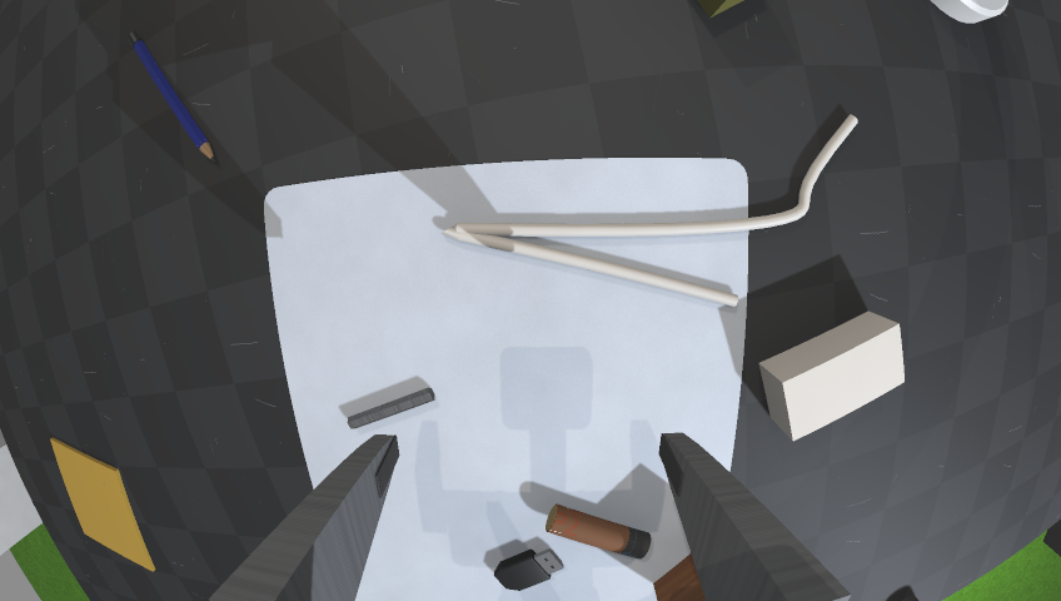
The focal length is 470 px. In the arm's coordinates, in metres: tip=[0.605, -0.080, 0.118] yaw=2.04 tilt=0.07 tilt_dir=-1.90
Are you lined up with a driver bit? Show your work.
Driver bit: at (392, 408)
Spot straight below the gripper: (535, 379)
Error right in the picture ≈ -0.063 m
Error up in the picture ≈ -0.014 m
Picture right, in the arm's axes = (cos(yaw), sin(yaw)) = (cos(2.04), sin(2.04)) = (-0.452, 0.892)
Picture up, in the arm's axes = (-sin(yaw), cos(yaw)) = (-0.892, -0.452)
Move = error right · picture right + error up · picture up = -0.063 · (-0.452, 0.892) + (-0.014) · (-0.892, -0.452) = (0.041, -0.050) m
New position = tip + move = (0.605, -0.080) + (0.041, -0.050) = (0.646, -0.130) m
Length of the move = √(0.041² + (-0.050)²) = 0.065 m
Lined up (within 0.02 m)? 0.065 ≥ 0.02, so no
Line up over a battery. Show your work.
Battery: at (597, 532)
Spot straight below the gripper: (535, 379)
Error right in the picture ≈ 0.029 m
Error up in the picture ≈ -0.072 m
Picture right, in the arm's axes = (cos(yaw), sin(yaw)) = (cos(2.04), sin(2.04)) = (-0.452, 0.892)
Picture up, in the arm's axes = (-sin(yaw), cos(yaw)) = (-0.892, -0.452)
Move = error right · picture right + error up · picture up = 0.029 · (-0.452, 0.892) + (-0.072) · (-0.892, -0.452) = (0.051, 0.058) m
New position = tip + move = (0.605, -0.080) + (0.051, 0.058) = (0.656, -0.022) m
Length of the move = √(0.051² + 0.058²) = 0.077 m
Lined up before moving (within 0.02 m)? 0.077 ≥ 0.02, so no
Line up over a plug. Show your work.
Plug: at (527, 569)
Spot straight below the gripper: (535, 379)
Error right in the picture ≈ -0.004 m
Error up in the picture ≈ -0.102 m
Picture right, in the arm's axes = (cos(yaw), sin(yaw)) = (cos(2.04), sin(2.04)) = (-0.452, 0.892)
Picture up, in the arm's axes = (-sin(yaw), cos(yaw)) = (-0.892, -0.452)
Move = error right · picture right + error up · picture up = -0.004 · (-0.452, 0.892) + (-0.102) · (-0.892, -0.452) = (0.093, 0.043) m
New position = tip + move = (0.605, -0.080) + (0.093, 0.043) = (0.698, -0.037) m
Length of the move = √(0.093² + 0.043²) = 0.102 m
Lined up before moving (within 0.02 m)? 0.102 ≥ 0.02, so no
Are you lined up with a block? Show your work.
Block: at (833, 373)
Spot straight below the gripper: (535, 379)
Error right in the picture ≈ 0.125 m
Error up in the picture ≈ 0.008 m
Picture right, in the arm's axes = (cos(yaw), sin(yaw)) = (cos(2.04), sin(2.04)) = (-0.452, 0.892)
Picture up, in the arm's axes = (-sin(yaw), cos(yaw)) = (-0.892, -0.452)
Move = error right · picture right + error up · picture up = 0.125 · (-0.452, 0.892) + 0.008 · (-0.892, -0.452) = (-0.064, 0.108) m
New position = tip + move = (0.605, -0.080) + (-0.064, 0.108) = (0.541, 0.028) m
Length of the move = √((-0.064)² + 0.108²) = 0.126 m
Lined up (within 0.02 m)? 0.126 ≥ 0.02, so no
